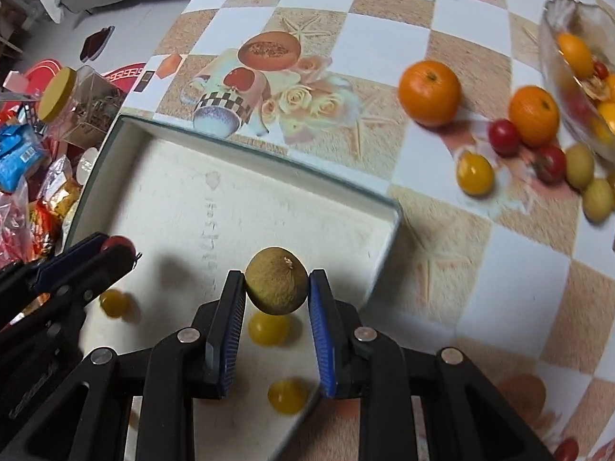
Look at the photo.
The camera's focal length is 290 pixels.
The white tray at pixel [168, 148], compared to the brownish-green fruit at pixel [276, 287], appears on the left side in the image.
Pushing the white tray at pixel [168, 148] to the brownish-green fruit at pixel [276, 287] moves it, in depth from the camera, closer
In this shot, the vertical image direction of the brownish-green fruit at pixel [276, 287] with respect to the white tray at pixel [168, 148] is down.
